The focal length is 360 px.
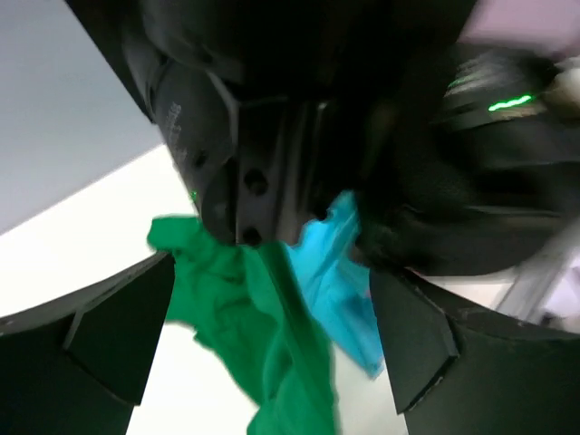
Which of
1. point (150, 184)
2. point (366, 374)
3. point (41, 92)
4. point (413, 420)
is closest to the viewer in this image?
point (413, 420)

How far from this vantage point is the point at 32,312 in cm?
8.6

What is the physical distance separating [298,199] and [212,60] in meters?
0.04

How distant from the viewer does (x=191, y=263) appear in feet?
1.94

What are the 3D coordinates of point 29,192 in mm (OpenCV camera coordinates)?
(-456, -51, 632)

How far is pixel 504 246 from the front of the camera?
0.10 m

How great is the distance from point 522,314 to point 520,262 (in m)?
0.57

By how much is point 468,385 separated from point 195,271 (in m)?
0.55

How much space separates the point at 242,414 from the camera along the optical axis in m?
0.47

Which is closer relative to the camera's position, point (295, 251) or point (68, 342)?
point (68, 342)

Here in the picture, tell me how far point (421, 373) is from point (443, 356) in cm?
1.7

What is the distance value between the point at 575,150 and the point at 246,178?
0.283 feet

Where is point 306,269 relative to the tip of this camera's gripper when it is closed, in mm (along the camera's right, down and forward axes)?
(44, 63, 436)

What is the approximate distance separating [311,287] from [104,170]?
48.2cm

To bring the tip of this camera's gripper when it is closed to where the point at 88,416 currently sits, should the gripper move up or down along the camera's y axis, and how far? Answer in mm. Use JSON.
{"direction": "down", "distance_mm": 32}

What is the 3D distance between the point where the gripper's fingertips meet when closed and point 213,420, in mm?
417

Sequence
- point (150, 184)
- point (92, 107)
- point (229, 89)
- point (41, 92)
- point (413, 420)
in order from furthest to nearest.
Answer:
point (150, 184)
point (92, 107)
point (41, 92)
point (413, 420)
point (229, 89)

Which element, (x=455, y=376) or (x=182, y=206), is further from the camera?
(x=182, y=206)

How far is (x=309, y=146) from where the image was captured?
8.5 cm

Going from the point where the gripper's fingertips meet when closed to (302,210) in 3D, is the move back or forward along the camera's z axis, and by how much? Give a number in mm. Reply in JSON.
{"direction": "back", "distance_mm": 45}

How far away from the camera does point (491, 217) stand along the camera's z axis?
90 mm

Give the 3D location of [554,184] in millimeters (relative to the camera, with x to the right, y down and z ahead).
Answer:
(73, -10, 94)

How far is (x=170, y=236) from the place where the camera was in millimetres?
622

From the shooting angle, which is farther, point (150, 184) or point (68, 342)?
point (150, 184)

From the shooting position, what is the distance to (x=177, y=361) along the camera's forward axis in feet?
1.69

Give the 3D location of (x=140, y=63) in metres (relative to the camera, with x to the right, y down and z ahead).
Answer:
(-0.051, -0.056, 0.125)

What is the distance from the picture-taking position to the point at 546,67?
11.7 centimetres
